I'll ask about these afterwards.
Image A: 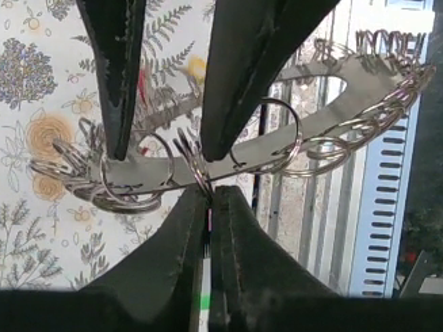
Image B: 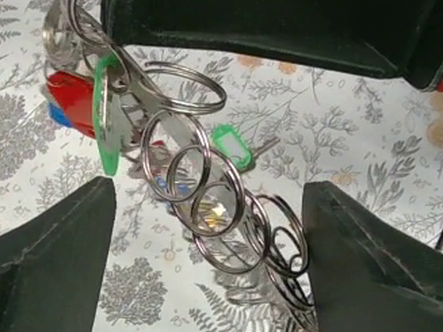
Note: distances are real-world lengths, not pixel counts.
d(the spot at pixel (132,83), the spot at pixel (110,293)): 37 centimetres
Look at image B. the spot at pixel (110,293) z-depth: 47 centimetres
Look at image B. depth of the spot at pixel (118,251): 48 centimetres
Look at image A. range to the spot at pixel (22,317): 3 centimetres
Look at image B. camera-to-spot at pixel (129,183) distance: 50 centimetres
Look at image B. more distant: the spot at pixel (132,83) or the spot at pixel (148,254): the spot at pixel (148,254)
